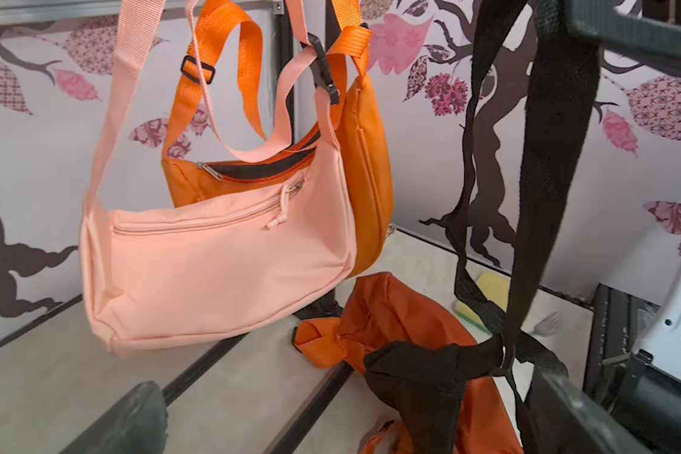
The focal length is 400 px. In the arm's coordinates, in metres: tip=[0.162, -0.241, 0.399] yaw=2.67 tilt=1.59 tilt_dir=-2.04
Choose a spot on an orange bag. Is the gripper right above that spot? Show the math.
Orange bag: at (196, 181)
Where the gripper would land: below the image
Error right in the image ≈ -0.155 m
Error up in the image ≈ 0.327 m
Image right, in the arm's axes = (cos(yaw), sin(yaw)) = (cos(2.67), sin(2.67)) = (-0.891, 0.454)
Image up, in the arm's axes = (-sin(yaw), cos(yaw)) = (-0.454, -0.891)
Move = error right × image right + error up × image up = -0.155 × (-0.891, 0.454) + 0.327 × (-0.454, -0.891) = (-0.010, -0.362) m
New position = tip + move = (0.162, -0.241) + (-0.010, -0.362) = (0.152, -0.603) m
Distance to move = √((-0.010)² + (-0.362)²) = 0.362 m
Lined up (within 0.02 m)? 0.362 ≥ 0.02, so no
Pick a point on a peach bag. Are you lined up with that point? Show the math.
Peach bag: at (192, 274)
Where the gripper would land: below the image
Error right in the image ≈ -0.131 m
Error up in the image ≈ 0.228 m
Image right, in the arm's axes = (cos(yaw), sin(yaw)) = (cos(2.67), sin(2.67)) = (-0.891, 0.454)
Image up, in the arm's axes = (-sin(yaw), cos(yaw)) = (-0.454, -0.891)
Move = error right × image right + error up × image up = -0.131 × (-0.891, 0.454) + 0.228 × (-0.454, -0.891) = (0.013, -0.263) m
New position = tip + move = (0.162, -0.241) + (0.013, -0.263) = (0.175, -0.504) m
Distance to move = √(0.013² + (-0.263)²) = 0.263 m
Lined up (within 0.02 m)? 0.263 ≥ 0.02, so no
